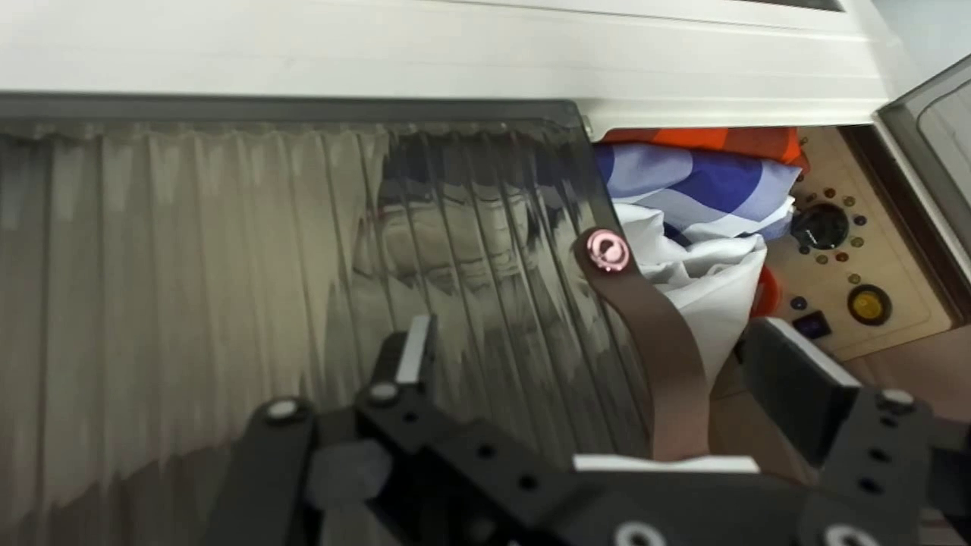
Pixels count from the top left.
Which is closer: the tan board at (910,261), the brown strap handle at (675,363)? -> the brown strap handle
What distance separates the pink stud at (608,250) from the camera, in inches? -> ~7.0in
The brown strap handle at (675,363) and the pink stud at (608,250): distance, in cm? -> ~4.0cm
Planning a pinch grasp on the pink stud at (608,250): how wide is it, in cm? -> ~1.5cm
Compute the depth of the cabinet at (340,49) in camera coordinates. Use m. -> ~0.184m
